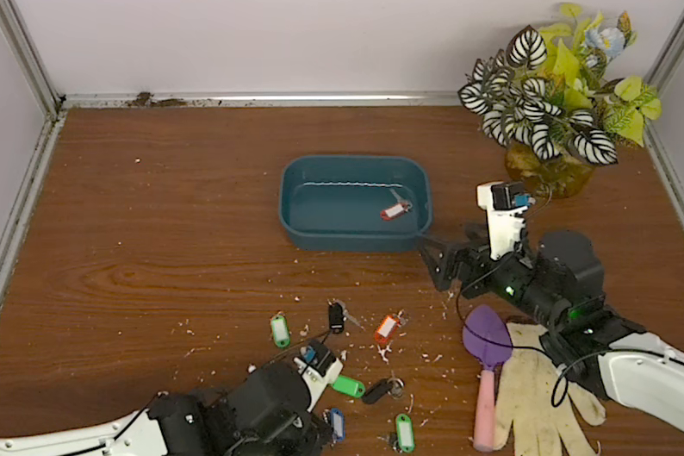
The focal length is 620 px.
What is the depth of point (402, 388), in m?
0.870
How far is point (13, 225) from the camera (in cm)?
112.4
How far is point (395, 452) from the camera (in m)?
0.820
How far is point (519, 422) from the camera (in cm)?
84.2
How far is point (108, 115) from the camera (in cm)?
127.4
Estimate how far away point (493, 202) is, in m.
0.760
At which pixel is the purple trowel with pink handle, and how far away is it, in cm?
(488, 334), 90.8 cm
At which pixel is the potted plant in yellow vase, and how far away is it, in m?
(550, 97), 0.910 m
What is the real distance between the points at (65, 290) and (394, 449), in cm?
55.7
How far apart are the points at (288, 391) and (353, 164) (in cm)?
47.9
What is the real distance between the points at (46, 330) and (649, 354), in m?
0.802
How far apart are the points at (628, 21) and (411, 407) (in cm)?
68.1
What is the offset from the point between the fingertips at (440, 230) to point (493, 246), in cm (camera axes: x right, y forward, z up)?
4.5, -9.3, -0.8
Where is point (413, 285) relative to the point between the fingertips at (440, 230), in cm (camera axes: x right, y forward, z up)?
-1.6, 13.4, -10.3
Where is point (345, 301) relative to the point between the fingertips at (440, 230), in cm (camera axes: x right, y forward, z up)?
-12.3, 11.3, -12.3
